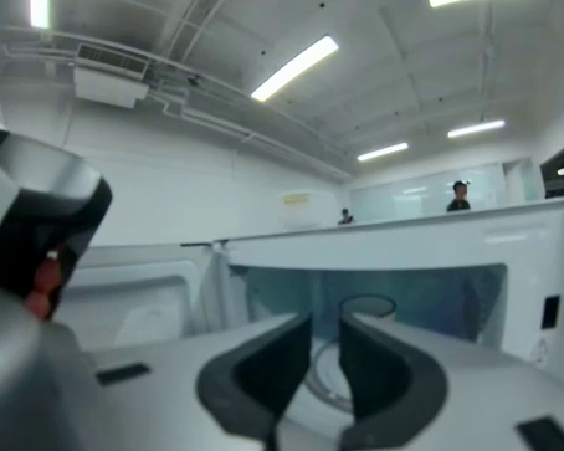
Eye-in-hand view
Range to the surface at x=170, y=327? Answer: about 0.21m
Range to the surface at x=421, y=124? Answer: about 3.58m
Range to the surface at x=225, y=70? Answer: about 2.56m
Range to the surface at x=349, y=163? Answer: about 5.65m
